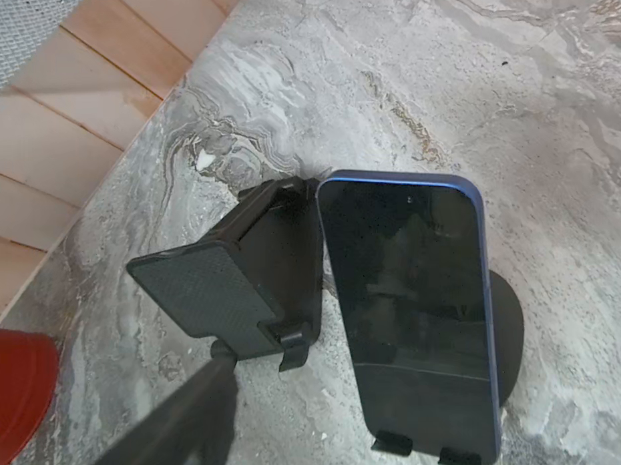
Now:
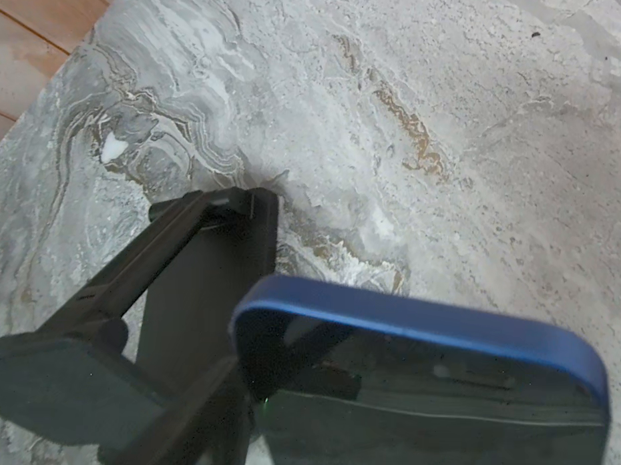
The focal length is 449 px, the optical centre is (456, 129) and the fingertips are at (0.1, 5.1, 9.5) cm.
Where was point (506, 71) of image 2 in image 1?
[484, 90]
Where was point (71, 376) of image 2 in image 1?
[212, 271]
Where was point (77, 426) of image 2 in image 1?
[208, 315]
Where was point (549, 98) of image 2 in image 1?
[513, 106]
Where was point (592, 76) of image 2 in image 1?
[543, 89]
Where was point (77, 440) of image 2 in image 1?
[204, 331]
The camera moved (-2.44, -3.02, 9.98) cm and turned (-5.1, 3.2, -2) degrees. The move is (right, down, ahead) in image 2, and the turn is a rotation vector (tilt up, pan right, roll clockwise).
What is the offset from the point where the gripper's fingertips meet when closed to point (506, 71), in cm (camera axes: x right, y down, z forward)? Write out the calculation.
Same point in image 1: (484, 90)
Lens distortion: small
Corrected for the turn = (484, 90) rotated by (5.1, -3.2, 2) degrees = (461, 50)
Parallax in x = 461 - 506 = -45 px
Pixels from centre = 461 - 456 = 5 px
Depth = (focal length × move right - pixels from centre × move ahead) / parallax = (449 × (-2.44) - 5 × 9.98) / (-45) = (-1095.56 - 49.9) / (-45) = -1145.46 / (-45) = 25.5 cm
Right of the camera ≈ 2.9 cm
Down from the camera ≈ -3.1 cm
Offset = (right, down, depth) - fingertips = (2.9, -3.1, 25.5) - (0.1, 5.1, 9.5) = (2.8, -8.2, 16.0) cm
If I closed now, would that point be between the fingertips? no
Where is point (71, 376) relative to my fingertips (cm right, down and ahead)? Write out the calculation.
Same point in image 1: (212, 271)
Lens distortion: small
Corrected for the turn = (212, 271) rotated by (5.1, -3.2, 2) degrees = (180, 223)
Parallax in y = 223 - 376 = -153 px
Pixels from centre = 223 - 129 = 94 px
Depth = (focal length × move down - pixels from centre × move ahead) / parallax = (449 × (-3.02) - 94 × 9.98) / (-153) = (-1355.98 - 938.12) / (-153) = -2294.1 / (-153) = 15.0 cm
Right of the camera ≈ -12.9 cm
Down from the camera ≈ 7.8 cm
Offset = (right, down, depth) - fingertips = (-12.9, 7.8, 15.0) - (0.1, 5.1, 9.5) = (-13.0, 2.7, 5.5) cm
If I closed now, would that point be between the fingertips? no
